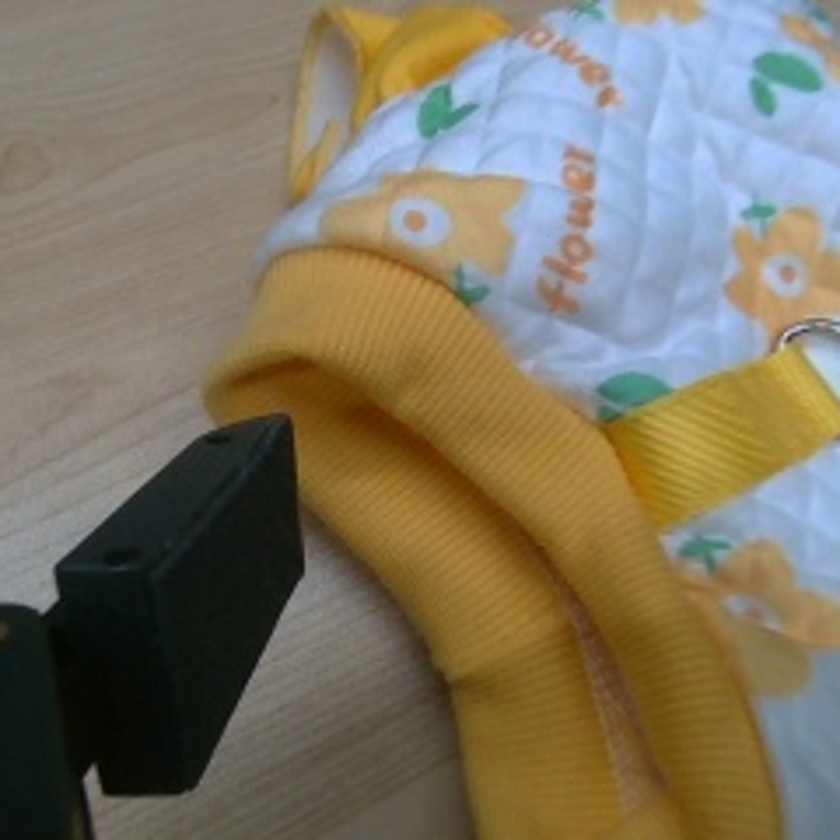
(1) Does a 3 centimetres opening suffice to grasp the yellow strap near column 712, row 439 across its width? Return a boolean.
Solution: true
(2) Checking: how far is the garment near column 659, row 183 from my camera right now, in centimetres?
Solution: 13.6 centimetres
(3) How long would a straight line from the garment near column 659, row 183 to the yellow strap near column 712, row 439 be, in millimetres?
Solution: 48 millimetres
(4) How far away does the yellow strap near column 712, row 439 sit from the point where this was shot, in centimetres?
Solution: 12.0 centimetres
